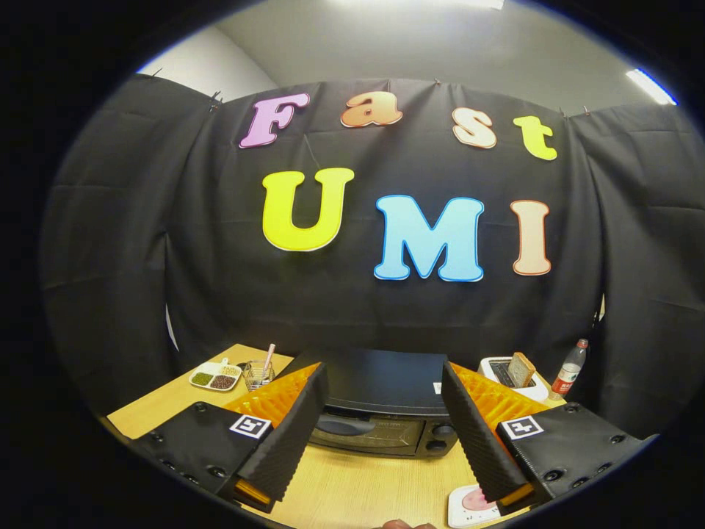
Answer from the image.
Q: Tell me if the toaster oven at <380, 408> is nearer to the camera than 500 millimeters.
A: Yes
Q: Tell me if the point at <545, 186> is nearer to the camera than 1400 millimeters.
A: Yes
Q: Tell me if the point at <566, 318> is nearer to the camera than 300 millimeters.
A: No
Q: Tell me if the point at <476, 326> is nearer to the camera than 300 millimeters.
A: No
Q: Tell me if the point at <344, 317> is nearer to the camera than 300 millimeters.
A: No
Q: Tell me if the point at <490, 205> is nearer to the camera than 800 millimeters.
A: Yes
